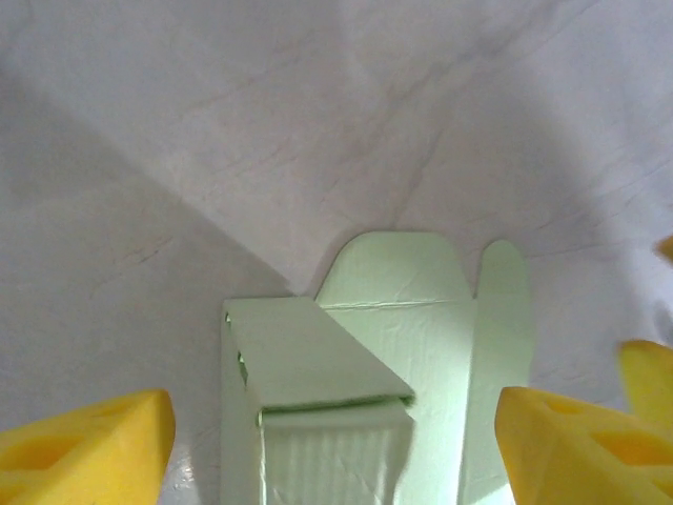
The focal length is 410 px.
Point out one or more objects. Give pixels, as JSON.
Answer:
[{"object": "pale lime-green card box", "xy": [368, 338]}]

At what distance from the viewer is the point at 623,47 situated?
0.257 meters

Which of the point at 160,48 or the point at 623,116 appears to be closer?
the point at 160,48

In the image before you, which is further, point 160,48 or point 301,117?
point 301,117

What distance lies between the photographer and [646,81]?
26.9 cm

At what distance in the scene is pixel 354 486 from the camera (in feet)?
0.321

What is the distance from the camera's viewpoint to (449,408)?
24.3 centimetres

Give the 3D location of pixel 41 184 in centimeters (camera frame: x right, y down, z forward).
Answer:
(-10.8, -2.6, 15.2)

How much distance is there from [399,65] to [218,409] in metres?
0.185

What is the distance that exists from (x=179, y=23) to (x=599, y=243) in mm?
278

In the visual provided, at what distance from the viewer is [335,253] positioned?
0.201m

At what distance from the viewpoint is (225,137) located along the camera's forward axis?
17.5 cm

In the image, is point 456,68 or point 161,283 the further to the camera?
point 456,68

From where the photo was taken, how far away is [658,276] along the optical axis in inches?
11.94

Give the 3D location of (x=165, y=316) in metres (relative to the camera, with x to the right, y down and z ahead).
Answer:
(-0.070, 0.027, 0.175)

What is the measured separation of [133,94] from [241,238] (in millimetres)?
71

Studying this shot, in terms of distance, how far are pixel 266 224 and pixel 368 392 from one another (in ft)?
0.343

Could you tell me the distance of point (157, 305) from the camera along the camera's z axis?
17.3 centimetres
